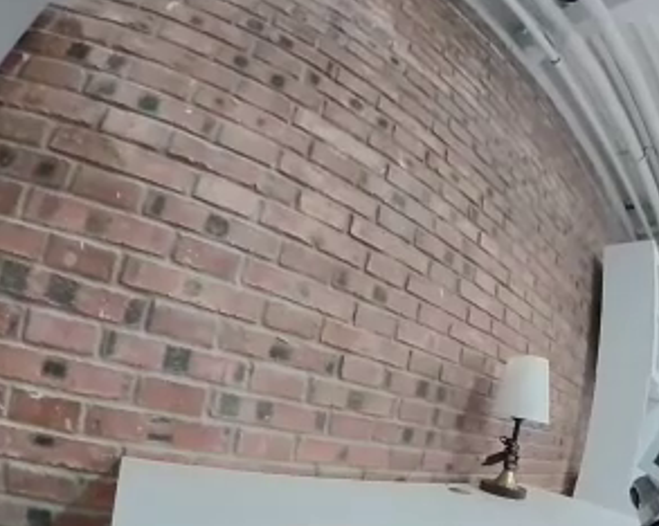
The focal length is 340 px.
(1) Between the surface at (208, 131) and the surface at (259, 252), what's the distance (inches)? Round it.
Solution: Roughly 9 in in a straight line.
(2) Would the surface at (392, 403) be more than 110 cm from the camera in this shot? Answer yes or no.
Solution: no
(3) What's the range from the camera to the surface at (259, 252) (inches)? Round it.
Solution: The depth is 24 in.
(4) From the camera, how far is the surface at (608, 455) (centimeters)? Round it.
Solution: Approximately 104 cm.
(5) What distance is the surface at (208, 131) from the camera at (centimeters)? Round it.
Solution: Roughly 60 cm from the viewpoint.
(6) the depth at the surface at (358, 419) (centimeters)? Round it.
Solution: Roughly 64 cm from the viewpoint.
